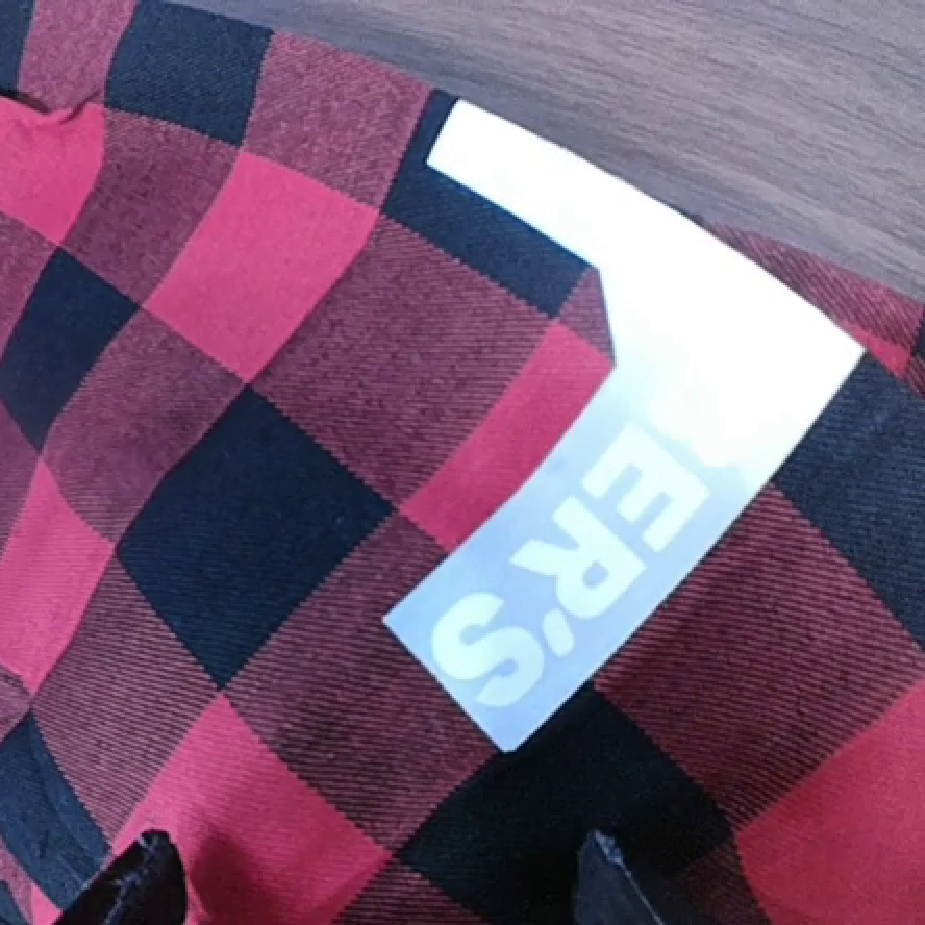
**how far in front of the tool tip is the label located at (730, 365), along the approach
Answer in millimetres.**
In the pointing direction, the distance still to close between the jaws and the label located at (730, 365) is 26 mm.

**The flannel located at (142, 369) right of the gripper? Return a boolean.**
false

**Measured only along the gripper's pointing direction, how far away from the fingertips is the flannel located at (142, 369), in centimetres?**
Along the gripper's pointing direction, the flannel located at (142, 369) lies ahead of the fingertips by 6.7 cm.

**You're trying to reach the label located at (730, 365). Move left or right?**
Relative to the end effector, the label located at (730, 365) falls on the right.

